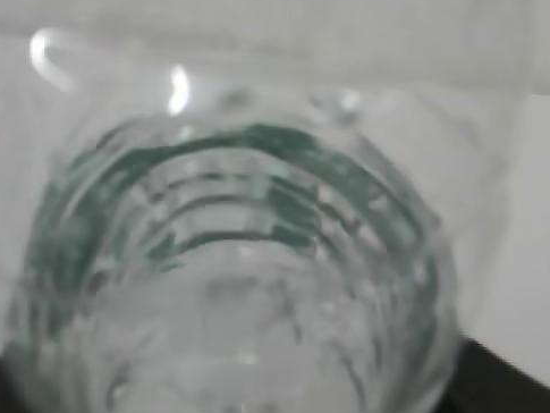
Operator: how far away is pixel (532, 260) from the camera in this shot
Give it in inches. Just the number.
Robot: 11.4
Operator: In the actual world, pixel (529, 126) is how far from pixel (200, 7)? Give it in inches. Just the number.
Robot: 9.1
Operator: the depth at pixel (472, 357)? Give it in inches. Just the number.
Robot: 3.4
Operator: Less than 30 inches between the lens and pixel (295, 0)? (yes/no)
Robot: yes
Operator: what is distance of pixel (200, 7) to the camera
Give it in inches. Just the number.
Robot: 14.1
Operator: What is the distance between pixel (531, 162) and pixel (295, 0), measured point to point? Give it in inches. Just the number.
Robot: 7.0
